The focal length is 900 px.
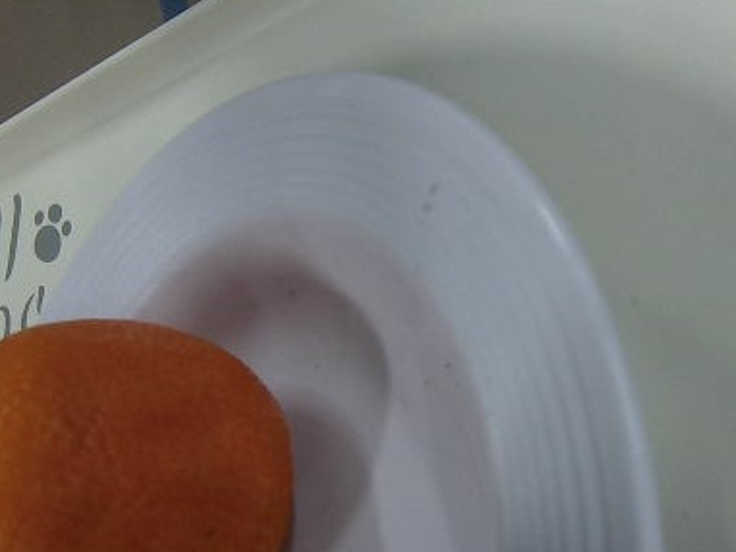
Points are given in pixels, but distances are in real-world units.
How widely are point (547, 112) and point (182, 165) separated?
93mm

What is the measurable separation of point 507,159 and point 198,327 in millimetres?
110

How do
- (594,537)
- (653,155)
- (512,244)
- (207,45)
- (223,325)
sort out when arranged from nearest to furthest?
(594,537) → (512,244) → (653,155) → (223,325) → (207,45)

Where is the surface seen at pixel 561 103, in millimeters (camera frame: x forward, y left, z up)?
(196, -43, 38)

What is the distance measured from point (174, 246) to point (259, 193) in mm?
34

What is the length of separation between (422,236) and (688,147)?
59mm

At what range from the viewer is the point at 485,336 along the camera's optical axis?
0.149 metres

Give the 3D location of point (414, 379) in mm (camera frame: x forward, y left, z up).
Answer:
(197, -10, -23)

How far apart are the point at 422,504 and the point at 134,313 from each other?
9.3cm

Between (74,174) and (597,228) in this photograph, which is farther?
(74,174)

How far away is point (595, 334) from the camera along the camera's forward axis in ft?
0.448

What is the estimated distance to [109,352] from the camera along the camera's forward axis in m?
0.194

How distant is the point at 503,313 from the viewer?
0.148 m

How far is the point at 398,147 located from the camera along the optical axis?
0.174 metres

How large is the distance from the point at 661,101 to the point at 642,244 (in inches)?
1.18

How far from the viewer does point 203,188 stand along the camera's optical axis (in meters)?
0.223

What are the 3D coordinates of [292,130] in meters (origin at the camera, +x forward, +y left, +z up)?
(0.201, 0.016, 0.032)

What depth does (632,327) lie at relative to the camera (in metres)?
0.180

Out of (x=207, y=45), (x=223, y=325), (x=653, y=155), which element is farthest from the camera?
(x=207, y=45)

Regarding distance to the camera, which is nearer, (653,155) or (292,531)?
(653,155)

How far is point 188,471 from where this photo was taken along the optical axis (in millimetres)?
195

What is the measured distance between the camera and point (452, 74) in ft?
0.708
